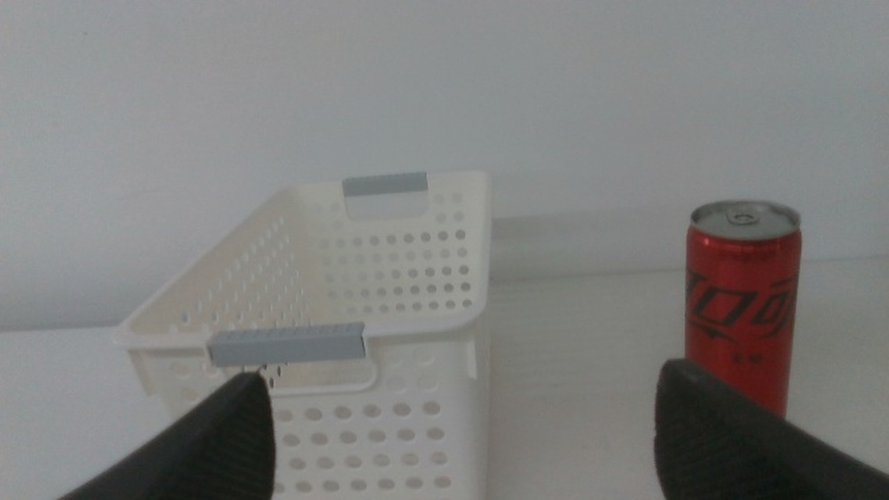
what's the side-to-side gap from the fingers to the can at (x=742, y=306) 145 mm right
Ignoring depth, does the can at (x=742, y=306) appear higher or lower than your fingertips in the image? Higher
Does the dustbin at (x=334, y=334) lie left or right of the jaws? Left
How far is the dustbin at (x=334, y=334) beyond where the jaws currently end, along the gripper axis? 153 mm
